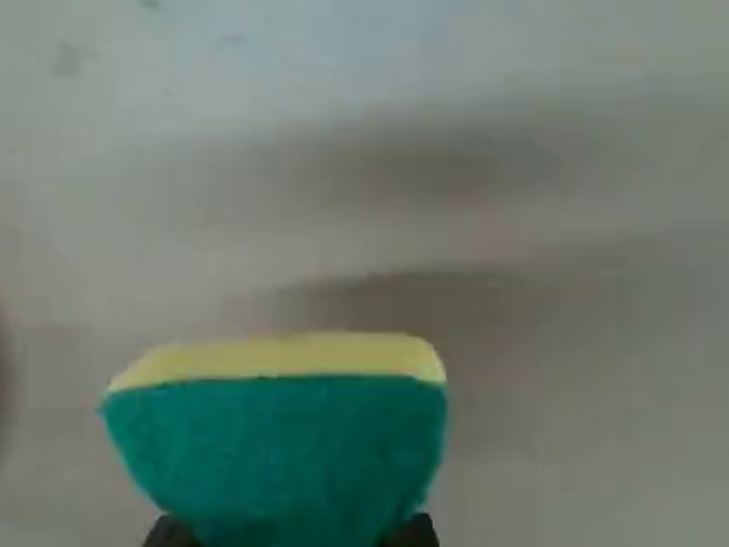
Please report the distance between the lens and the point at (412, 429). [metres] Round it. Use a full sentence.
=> From the lens, the point at (412, 429) is about 0.12 m away.
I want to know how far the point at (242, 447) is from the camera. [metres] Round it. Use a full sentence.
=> From where the picture was taken, the point at (242, 447) is about 0.12 m away.
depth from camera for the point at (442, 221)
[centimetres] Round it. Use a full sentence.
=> The point at (442, 221) is at a depth of 24 cm.
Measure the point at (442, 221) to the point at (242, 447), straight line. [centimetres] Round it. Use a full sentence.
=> From the point at (442, 221) to the point at (242, 447) it is 14 cm.
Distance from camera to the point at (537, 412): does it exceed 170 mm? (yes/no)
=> Yes
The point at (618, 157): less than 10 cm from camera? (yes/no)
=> No
